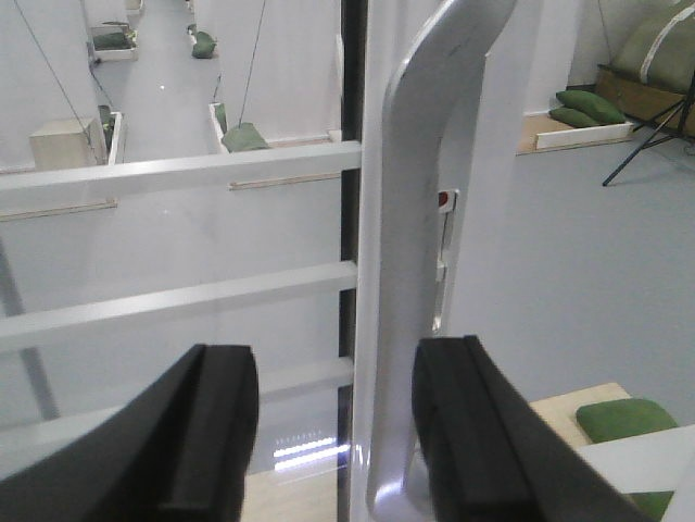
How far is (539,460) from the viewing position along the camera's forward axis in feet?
0.260

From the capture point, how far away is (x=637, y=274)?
6.125ft

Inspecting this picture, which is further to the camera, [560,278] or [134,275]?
[560,278]

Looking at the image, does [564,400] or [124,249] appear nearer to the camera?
[124,249]

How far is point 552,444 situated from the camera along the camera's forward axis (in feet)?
0.274

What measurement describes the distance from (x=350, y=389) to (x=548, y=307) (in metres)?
1.537

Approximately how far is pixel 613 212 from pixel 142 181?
7.617 ft

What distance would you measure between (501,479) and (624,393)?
1503mm

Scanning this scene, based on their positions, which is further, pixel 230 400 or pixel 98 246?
pixel 98 246

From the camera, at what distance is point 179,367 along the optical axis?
0.349 feet

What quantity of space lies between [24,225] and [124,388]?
0.097 metres

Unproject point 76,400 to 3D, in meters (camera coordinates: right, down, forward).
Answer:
(-0.134, 0.084, 0.279)

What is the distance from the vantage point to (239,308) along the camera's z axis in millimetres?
281

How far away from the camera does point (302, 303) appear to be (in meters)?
0.313

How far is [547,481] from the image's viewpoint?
75mm

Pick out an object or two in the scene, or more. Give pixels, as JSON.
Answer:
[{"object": "handle", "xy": [428, 216]}]

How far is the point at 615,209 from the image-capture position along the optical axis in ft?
7.419

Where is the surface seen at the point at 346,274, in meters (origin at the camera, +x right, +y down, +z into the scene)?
(0.005, 0.020, 0.289)
